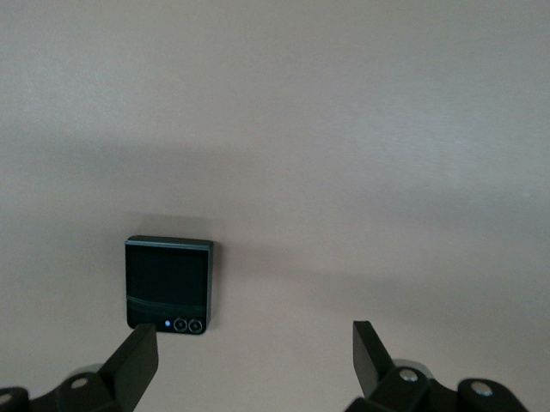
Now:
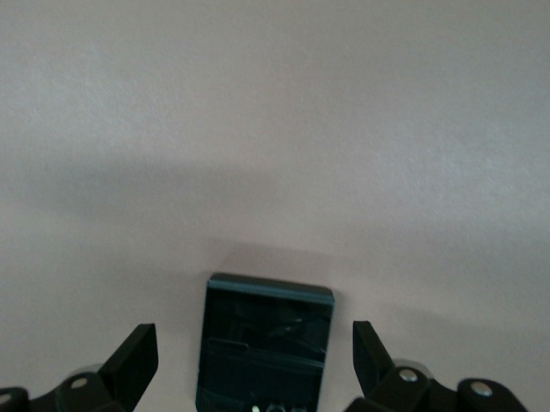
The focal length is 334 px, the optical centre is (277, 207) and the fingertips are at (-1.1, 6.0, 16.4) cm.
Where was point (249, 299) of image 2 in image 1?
[154, 251]
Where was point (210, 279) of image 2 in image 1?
[128, 239]
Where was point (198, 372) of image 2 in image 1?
[126, 305]
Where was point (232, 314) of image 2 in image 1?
[144, 262]
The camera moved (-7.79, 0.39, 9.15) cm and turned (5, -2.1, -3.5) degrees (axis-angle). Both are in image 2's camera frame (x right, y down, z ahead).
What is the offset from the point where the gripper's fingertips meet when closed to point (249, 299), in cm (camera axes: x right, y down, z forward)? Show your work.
Same point in image 1: (154, 251)
Lens distortion: small
Corrected for the turn = (154, 251) rotated by (-5, 2.1, 3.5) degrees = (163, 273)
Shift in x = 163 − 249 = -86 px
Pixels from centre = 163 − 277 = -114 px
Depth = (focal length × move right − pixels from centre × move ahead) / shift = (334 × (-7.79) − (-114) × 9.15) / (-86) = (-2601.86 − (-1043.1)) / (-86) = -1558.76 / (-86) = 18.1 cm
Right of the camera = (x − centre x) × depth / focal length = (249 − 277) × 18.1 / 334 = -1.5 cm
Down from the camera = (y − centre y) × depth / focal length = (299 − 207) × 18.1 / 334 = 5.0 cm
From the fingertips = (right, down, depth) − fingertips = (-1.5, 5.0, 18.1) − (-1.1, 6.0, 16.4) = (-0.4, -1.0, 1.7) cm
Between the fingers? no
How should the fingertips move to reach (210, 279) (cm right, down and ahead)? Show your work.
Same point in image 1: (128, 239)
Lens distortion: small
Corrected for the turn = (128, 239) rotated by (-5, 2.1, 3.5) degrees = (138, 259)
Shift in x = 138 − 210 = -72 px
Pixels from centre = 138 − 277 = -139 px
Depth = (focal length × move right − pixels from centre × move ahead) / shift = (334 × (-7.79) − (-139) × 9.15) / (-72) = (-2601.86 − (-1271.85)) / (-72) = -1330.01 / (-72) = 18.5 cm
Right of the camera = (x − centre x) × depth / focal length = (210 − 277) × 18.5 / 334 = -3.7 cm
Down from the camera = (y − centre y) × depth / focal length = (279 − 207) × 18.5 / 334 = 4.0 cm
From the fingertips = (right, down, depth) − fingertips = (-3.7, 4.0, 18.5) − (-1.1, 6.0, 16.4) = (-2.6, -2.0, 2.1) cm
Between the fingers? no
